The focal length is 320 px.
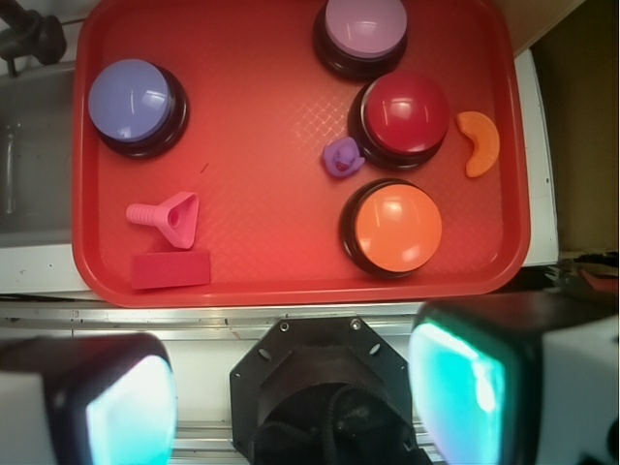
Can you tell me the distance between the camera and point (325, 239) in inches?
11.38

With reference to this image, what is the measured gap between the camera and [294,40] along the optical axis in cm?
29.6

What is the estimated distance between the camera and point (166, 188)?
287 millimetres

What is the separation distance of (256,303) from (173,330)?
79 millimetres

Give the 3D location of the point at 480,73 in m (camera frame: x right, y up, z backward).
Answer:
(0.184, 0.162, -0.301)

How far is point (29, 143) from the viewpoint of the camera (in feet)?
0.941

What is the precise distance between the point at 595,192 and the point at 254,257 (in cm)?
31.7

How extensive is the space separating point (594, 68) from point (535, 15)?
0.233ft

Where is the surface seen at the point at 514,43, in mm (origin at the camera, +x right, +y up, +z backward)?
(220, 194, -293)

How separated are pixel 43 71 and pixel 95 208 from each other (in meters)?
0.155

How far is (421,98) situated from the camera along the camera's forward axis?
0.263 meters

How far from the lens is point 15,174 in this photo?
0.937 ft

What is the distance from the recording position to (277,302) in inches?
10.98

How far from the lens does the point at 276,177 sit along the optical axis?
0.953ft

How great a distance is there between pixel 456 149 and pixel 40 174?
1.298 ft

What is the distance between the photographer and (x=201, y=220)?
287 millimetres

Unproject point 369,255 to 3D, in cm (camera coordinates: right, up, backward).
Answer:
(6.0, -1.5, -25.7)

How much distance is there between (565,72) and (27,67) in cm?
53.1
